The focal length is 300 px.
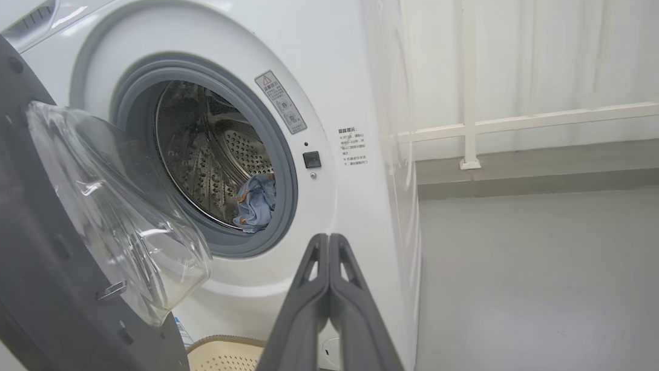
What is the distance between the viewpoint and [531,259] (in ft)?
2.392

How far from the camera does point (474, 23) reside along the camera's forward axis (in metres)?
0.916

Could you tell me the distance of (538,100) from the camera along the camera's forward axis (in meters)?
0.994

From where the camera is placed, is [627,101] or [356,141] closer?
[356,141]

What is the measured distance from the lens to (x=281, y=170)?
0.403 metres

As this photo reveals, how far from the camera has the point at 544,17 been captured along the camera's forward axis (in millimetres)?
885

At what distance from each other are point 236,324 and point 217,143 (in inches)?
17.35

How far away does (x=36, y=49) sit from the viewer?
421 mm

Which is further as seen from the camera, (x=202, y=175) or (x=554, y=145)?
(x=554, y=145)

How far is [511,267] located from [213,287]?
691 mm

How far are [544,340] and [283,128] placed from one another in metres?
0.609

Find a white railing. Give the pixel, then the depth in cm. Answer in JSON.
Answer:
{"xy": [538, 118], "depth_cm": 98.6}

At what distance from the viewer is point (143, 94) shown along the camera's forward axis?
0.418 m

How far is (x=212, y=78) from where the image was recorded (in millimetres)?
369

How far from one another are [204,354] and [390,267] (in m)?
0.414

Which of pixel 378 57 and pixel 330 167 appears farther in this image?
pixel 330 167

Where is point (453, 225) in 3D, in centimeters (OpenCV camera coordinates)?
(37.6, 12.3, 90.7)

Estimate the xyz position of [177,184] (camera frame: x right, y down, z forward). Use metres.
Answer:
(-0.304, -0.001, 0.572)
